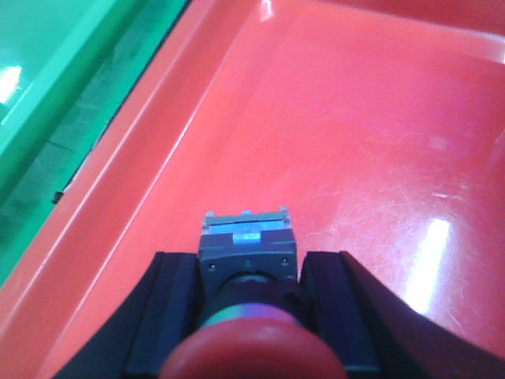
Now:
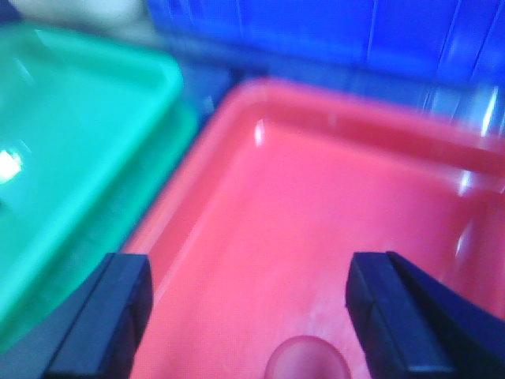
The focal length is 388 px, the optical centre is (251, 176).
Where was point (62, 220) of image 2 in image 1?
[13, 118]
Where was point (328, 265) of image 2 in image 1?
[355, 168]
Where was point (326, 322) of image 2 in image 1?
[351, 238]
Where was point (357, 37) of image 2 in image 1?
out of view
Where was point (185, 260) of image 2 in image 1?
[173, 165]
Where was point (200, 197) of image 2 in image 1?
[188, 86]
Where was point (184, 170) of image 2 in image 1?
[164, 48]
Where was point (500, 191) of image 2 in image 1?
out of view
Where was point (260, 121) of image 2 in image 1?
out of view
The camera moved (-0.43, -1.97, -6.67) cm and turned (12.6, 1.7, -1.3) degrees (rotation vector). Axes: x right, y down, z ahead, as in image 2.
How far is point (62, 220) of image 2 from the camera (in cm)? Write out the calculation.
Match in image 1: (13, 118)
Lens distortion: small
Corrected for the turn = (13, 118) rotated by (-12.6, -1.7, 1.3) degrees = (0, 198)
Parallax in x = 0 − 62 = -62 px
Pixels from centre = 0 − 251 = -251 px
Depth = (focal length × move right − pixels from centre × move ahead) / parallax = (388 × (-0.43) − (-251) × (-6.67)) / (-62) = (-166.84 − 1674.17) / (-62) = -1841.01 / (-62) = 29.7 cm
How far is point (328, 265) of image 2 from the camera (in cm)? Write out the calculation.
Match in image 1: (355, 168)
Lens distortion: small
Corrected for the turn = (355, 168) rotated by (-12.6, -1.7, 1.3) degrees = (344, 256)
Parallax in x = 344 − 328 = 16 px
Pixels from centre = 344 − 251 = 93 px
Depth = (focal length × move right − pixels from centre × move ahead) / parallax = (388 × (-0.43) − 93 × (-6.67)) / 16 = (-166.84 − (-620.31)) / 16 = 453.47 / 16 = 28.3 cm
